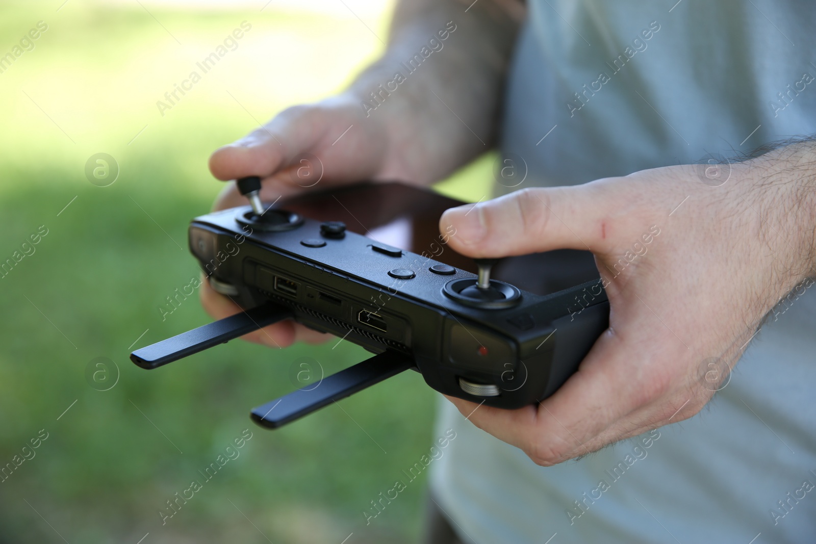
<question>If I'm looking through this camera, how far away is the black antenna at (x=330, y=390), in mm? Leave out the unit.</question>
<answer>425</answer>
<question>How far back from the lens is the black remote controller at (x=385, y=311), in mm? Leave out the unit.</question>
<answer>455</answer>
<question>The antenna at (x=209, y=335) vs pixel (x=746, y=432): is the first one farther from the camera? (Y/N)</question>
<answer>N.</answer>
<question>Depth comparison between pixel (x=521, y=167) and pixel (x=785, y=358): which is farther?</question>
<answer>pixel (x=521, y=167)</answer>
